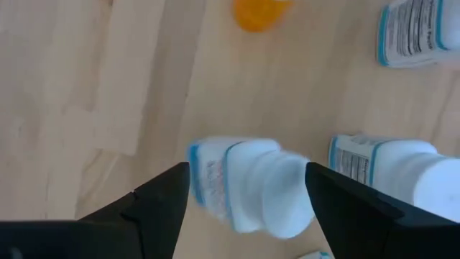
If depth keying removed only the more distant of the orange bottle at (257, 13) and the whitish medicine bottle at (248, 180), would the whitish medicine bottle at (248, 180) disappear from the picture? no
To get the whitish medicine bottle at (248, 180) sharp after focusing on the orange bottle at (257, 13), would the focus have to move farther out? no
